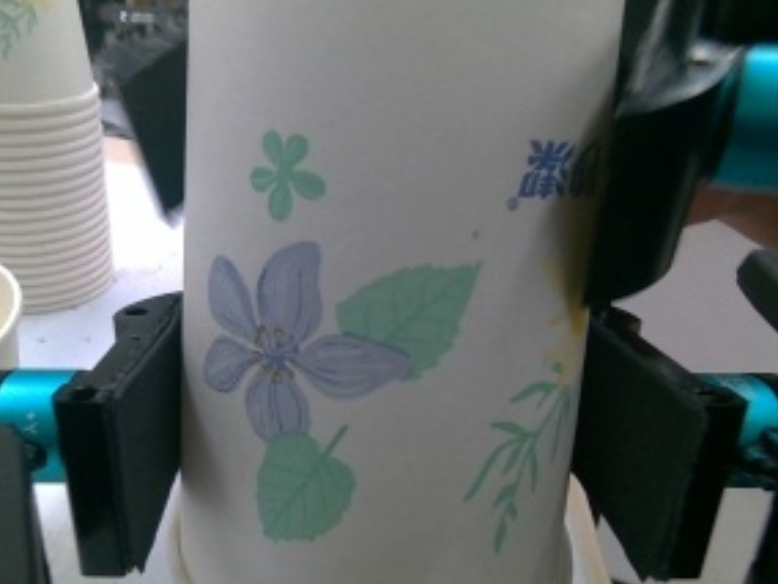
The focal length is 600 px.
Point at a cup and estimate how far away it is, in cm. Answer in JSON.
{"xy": [379, 275], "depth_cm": 6.3}
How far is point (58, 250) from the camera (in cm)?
26.7
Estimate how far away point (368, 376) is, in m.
0.066
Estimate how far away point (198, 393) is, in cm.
8.0
